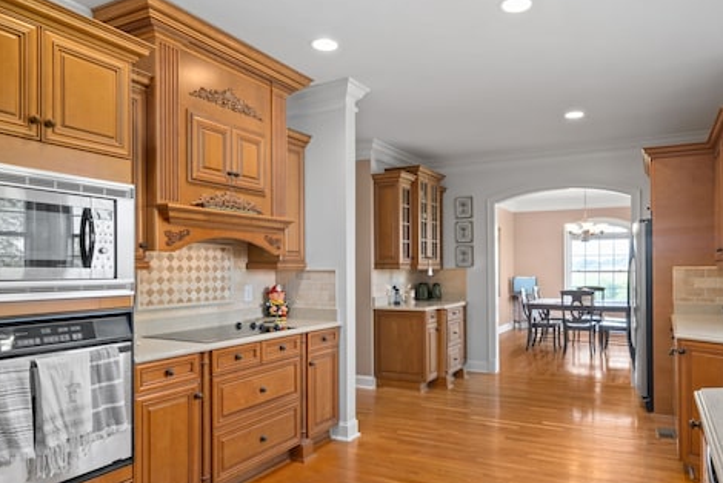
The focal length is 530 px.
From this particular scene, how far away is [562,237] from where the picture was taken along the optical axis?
1070cm

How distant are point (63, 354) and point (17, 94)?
3.27 feet

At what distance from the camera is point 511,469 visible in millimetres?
3152

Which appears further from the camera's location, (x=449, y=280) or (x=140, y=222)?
(x=449, y=280)

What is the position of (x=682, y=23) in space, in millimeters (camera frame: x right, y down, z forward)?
(1793, -1215, 2880)

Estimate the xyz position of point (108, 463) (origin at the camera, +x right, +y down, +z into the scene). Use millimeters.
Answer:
(-1067, 948, 2320)

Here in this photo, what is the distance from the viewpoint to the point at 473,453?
3.47 metres

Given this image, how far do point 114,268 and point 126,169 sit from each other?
45 cm

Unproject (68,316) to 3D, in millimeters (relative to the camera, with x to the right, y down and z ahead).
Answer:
(-1162, 303, 2228)

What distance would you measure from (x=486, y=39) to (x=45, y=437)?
293 cm

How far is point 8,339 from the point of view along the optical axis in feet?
6.65

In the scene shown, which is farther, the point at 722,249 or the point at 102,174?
the point at 722,249

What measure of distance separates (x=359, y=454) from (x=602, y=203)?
8.25 meters

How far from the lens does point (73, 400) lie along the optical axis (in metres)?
2.16

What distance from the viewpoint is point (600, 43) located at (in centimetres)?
316

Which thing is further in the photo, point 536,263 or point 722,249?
point 536,263

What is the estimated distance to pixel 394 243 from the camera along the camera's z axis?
570 centimetres

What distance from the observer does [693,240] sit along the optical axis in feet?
13.3

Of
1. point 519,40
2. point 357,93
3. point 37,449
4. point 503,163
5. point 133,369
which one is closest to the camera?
point 37,449

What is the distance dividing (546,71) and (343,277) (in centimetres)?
203

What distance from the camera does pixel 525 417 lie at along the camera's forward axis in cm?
426

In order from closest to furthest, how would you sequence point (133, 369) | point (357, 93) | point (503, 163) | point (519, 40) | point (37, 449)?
point (37, 449)
point (133, 369)
point (519, 40)
point (357, 93)
point (503, 163)

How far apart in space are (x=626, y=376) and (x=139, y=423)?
17.3 feet
